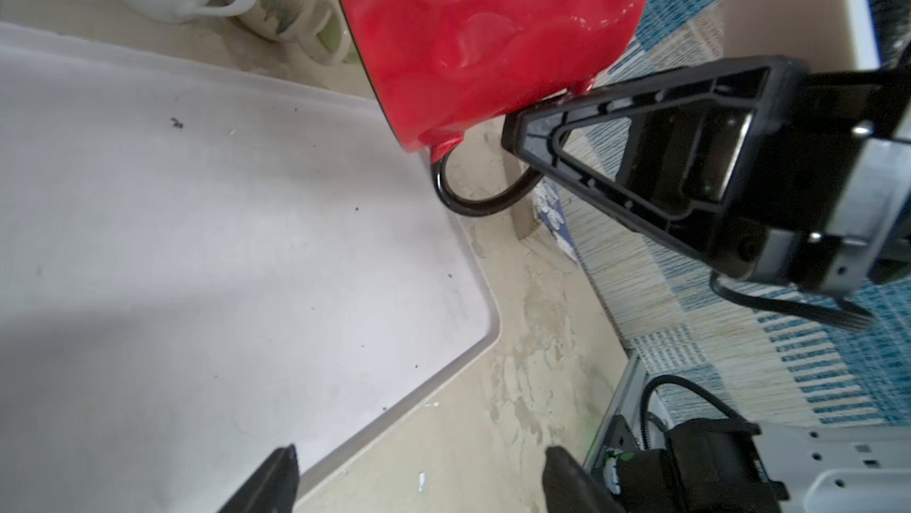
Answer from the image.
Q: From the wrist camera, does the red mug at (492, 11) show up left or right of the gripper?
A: Right.
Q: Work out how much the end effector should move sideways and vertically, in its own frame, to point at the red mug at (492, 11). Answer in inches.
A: 1 in to the right, 4 in up.
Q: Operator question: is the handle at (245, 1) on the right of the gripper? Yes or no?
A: No.
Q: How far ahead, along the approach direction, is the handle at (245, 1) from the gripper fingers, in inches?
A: ~8 in.
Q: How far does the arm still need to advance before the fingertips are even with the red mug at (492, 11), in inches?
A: ~2 in.
